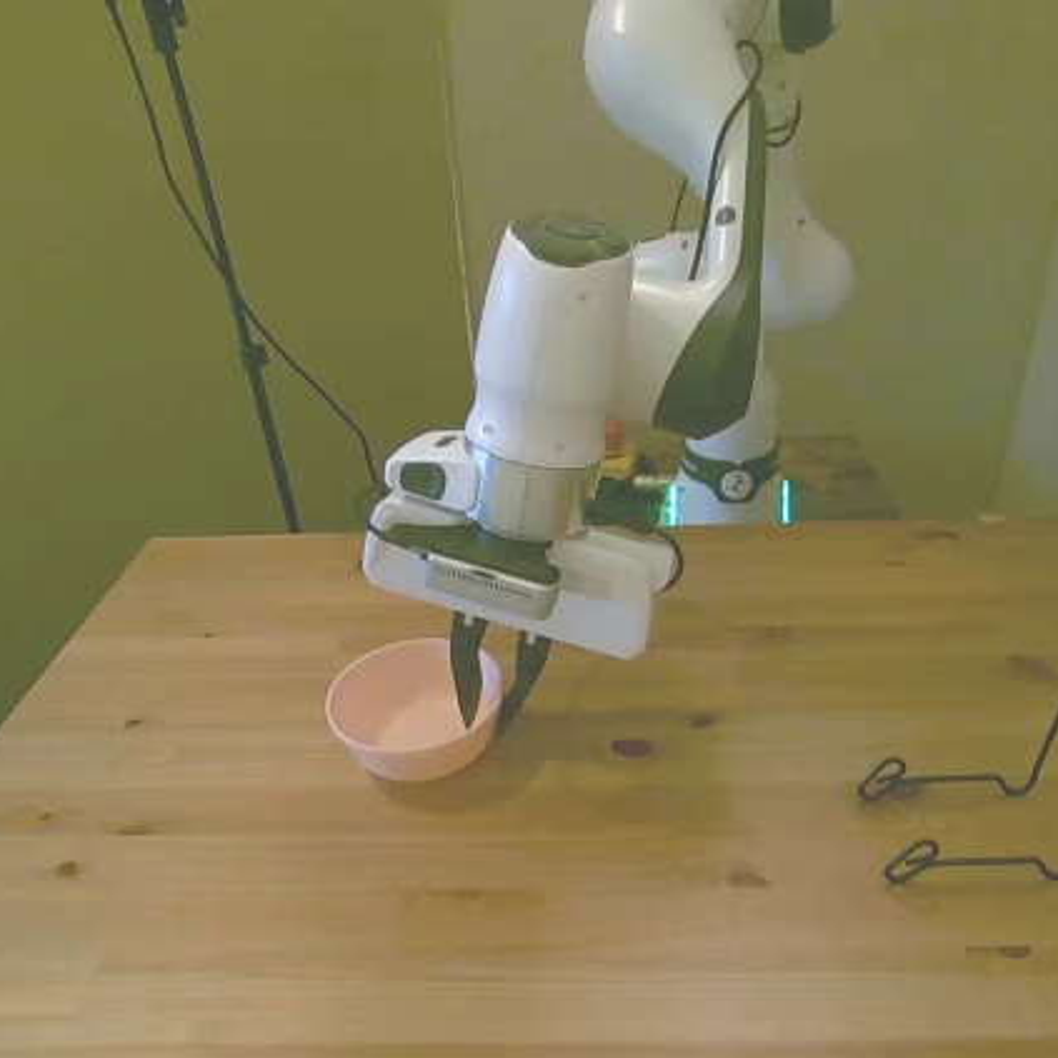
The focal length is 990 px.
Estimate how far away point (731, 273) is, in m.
0.641
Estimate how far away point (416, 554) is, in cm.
65.0
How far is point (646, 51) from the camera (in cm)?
66.3
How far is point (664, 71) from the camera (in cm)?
66.4
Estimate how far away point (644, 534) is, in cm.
61.8
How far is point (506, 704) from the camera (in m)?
0.692
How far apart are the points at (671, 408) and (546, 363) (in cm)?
11.6
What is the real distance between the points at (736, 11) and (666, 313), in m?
0.250
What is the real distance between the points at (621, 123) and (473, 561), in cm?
34.5
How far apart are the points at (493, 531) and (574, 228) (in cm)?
18.3
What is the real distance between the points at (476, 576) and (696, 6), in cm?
41.0
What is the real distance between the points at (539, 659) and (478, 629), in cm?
4.6
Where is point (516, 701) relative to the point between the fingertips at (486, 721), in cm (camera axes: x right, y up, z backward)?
2.4, 1.7, 2.8
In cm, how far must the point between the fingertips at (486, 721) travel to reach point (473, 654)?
6.3
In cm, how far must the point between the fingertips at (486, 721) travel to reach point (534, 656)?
7.8
